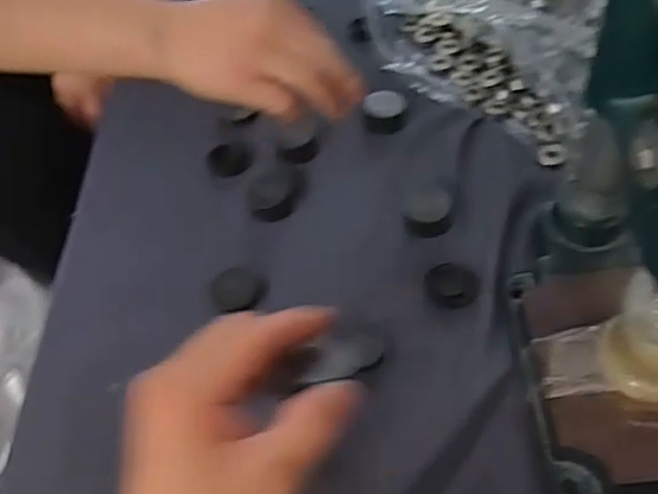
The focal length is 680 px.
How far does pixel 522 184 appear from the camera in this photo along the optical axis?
0.480 metres

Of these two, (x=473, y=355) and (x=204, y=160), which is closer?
(x=473, y=355)

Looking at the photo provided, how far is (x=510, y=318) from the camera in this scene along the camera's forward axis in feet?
1.374

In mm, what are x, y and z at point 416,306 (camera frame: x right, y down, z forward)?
(56, 39, 437)

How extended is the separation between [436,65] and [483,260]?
0.697ft

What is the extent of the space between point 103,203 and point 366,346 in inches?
9.21

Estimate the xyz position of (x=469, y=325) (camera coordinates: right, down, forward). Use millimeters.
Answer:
(88, 49, 423)

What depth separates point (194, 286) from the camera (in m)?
0.453

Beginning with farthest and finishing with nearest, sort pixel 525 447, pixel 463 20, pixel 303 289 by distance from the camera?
pixel 463 20 > pixel 303 289 > pixel 525 447

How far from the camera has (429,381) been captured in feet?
1.310

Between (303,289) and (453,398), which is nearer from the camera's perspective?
(453,398)

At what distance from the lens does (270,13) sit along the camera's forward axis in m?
0.426

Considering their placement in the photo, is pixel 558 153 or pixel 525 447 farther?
pixel 558 153

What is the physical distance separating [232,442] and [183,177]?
309 mm

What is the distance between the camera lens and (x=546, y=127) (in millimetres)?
512

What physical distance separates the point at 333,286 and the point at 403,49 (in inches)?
10.36

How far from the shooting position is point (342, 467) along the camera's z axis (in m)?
0.362

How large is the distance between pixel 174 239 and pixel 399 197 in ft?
0.546

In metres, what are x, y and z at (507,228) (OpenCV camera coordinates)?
(0.123, -0.013, 0.465)

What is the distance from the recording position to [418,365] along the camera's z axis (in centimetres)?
40.7

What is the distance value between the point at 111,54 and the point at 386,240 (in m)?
0.221

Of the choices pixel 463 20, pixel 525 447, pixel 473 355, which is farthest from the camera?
pixel 463 20

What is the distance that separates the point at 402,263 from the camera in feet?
1.514
